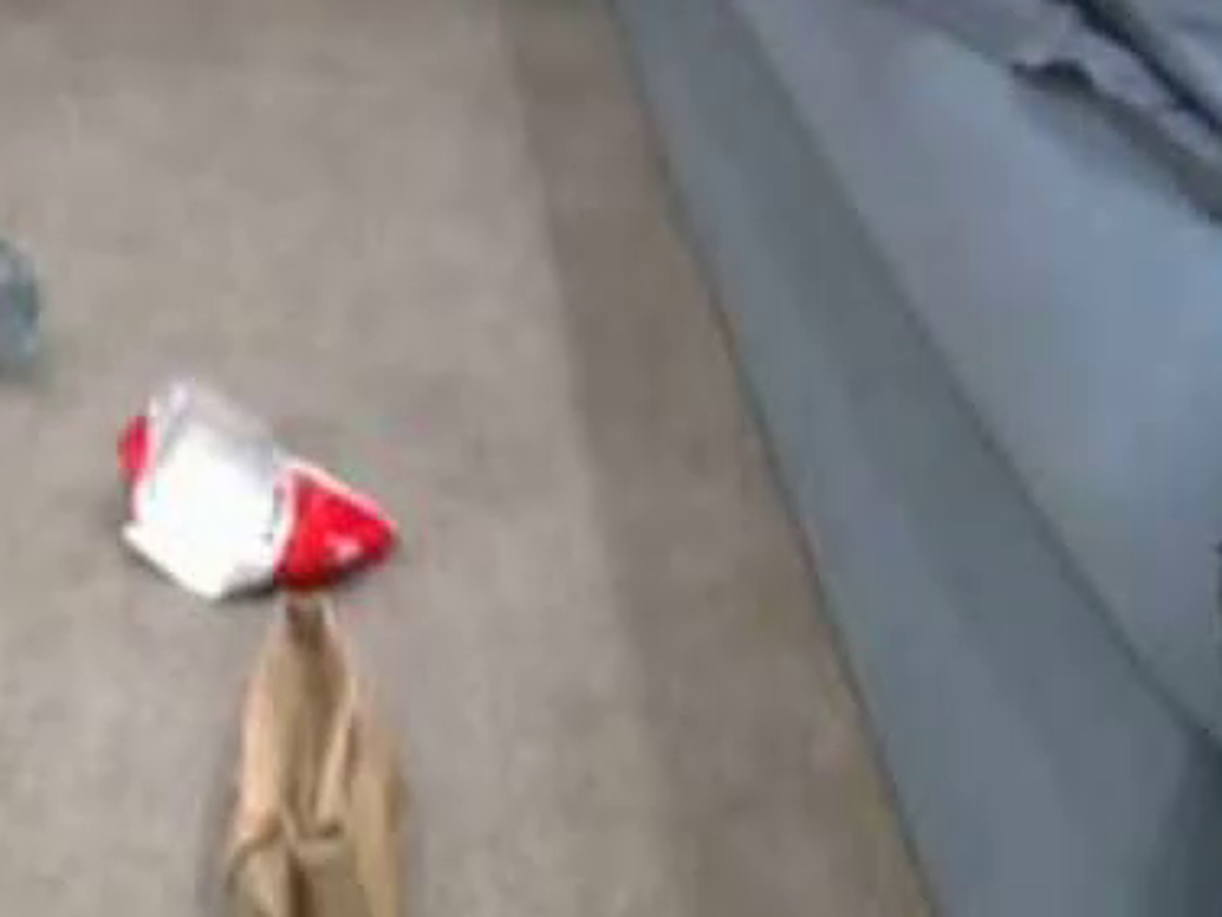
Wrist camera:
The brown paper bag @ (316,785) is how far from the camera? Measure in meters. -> I'd say 0.698m.
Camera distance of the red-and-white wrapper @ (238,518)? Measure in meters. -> I'd estimate 0.886m.
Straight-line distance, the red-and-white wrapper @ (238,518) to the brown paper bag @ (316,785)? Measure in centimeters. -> My estimate is 21.7cm.
